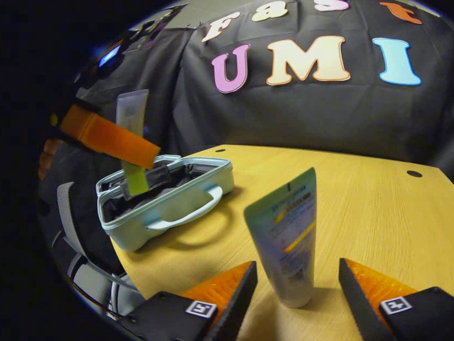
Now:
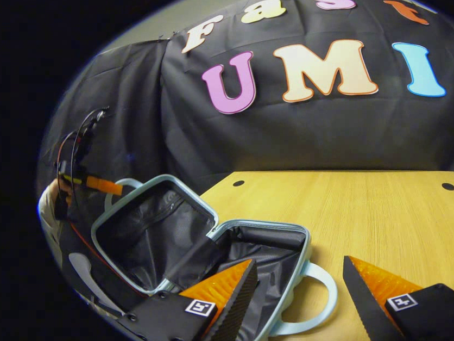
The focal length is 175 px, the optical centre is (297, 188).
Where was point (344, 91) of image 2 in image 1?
[318, 77]
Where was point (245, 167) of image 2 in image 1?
[233, 140]
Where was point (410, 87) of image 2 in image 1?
[382, 75]
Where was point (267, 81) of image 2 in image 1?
[258, 68]
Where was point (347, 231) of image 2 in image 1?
[273, 183]
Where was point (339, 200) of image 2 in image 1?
[286, 165]
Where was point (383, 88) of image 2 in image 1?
[355, 76]
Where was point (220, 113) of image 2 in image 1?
[219, 92]
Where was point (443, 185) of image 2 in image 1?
[409, 172]
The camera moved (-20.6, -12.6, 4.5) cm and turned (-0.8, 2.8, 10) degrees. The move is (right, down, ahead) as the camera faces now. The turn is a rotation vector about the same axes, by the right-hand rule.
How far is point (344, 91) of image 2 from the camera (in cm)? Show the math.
Match in image 1: (318, 77)
Lens distortion: too large to triangulate
Depth by eye ≈ 54.1 cm
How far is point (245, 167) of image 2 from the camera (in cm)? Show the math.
Match in image 1: (233, 140)
Lens distortion: too large to triangulate
Depth by eye ≈ 79.5 cm
